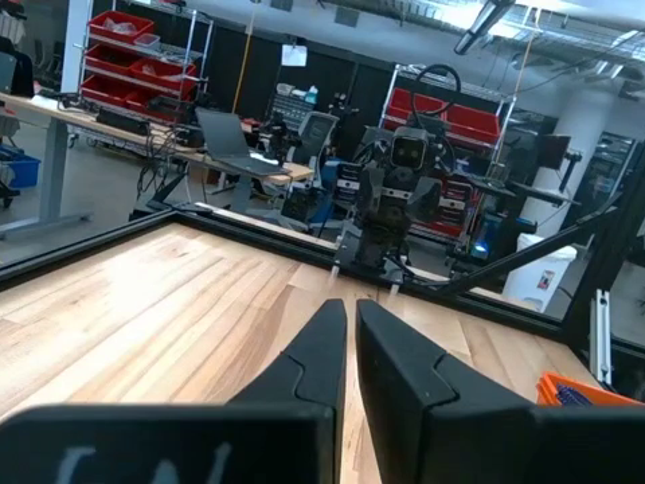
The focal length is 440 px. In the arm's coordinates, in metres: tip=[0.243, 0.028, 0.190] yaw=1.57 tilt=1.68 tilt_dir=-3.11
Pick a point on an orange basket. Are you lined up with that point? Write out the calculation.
Orange basket: pixel (552, 381)
Spot straight below the gripper: below the picture
Offset right in the picture: about 0.267 m
Offset up in the picture: about 0.277 m
Picture right, in the arm's axes = (cos(yaw), sin(yaw)) = (cos(1.57), sin(1.57)) = (0.001, 1.000)
Picture up, in the arm's axes = (-sin(yaw), cos(yaw)) = (-1.000, 0.001)
Move = offset right * picture right + offset up * picture up = 0.267 * (0.001, 1.000) + 0.277 * (-1.000, 0.001) = (-0.277, 0.267) m
Goal = tip + move = (0.243, 0.028) + (-0.277, 0.267) = (-0.034, 0.295) m
Distance to move = sqrt((-0.277)^2 + 0.267^2) = 0.385 m
Lined up (within 0.02 m)? 0.385 >= 0.02, so no
